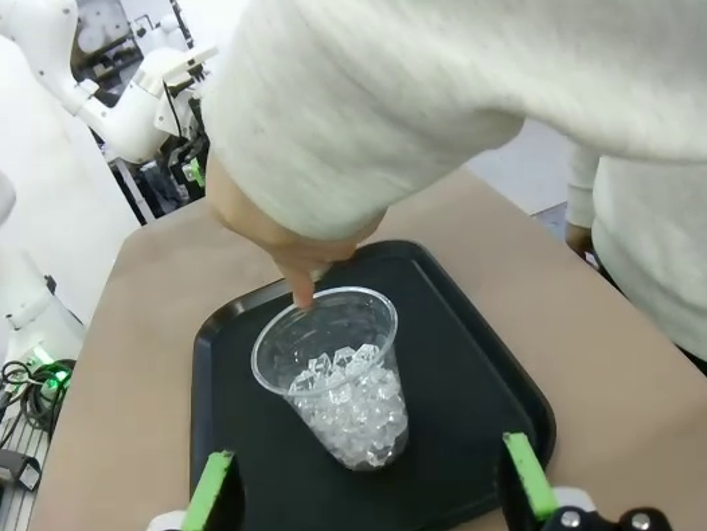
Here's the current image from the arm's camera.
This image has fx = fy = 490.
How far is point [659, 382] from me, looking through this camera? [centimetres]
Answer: 27.3 centimetres
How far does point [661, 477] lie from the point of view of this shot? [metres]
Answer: 0.222 metres
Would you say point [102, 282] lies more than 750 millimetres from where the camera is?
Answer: yes
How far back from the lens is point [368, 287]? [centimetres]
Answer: 47.6 centimetres
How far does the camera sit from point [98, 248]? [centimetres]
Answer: 176.4 centimetres
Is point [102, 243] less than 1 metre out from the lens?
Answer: no
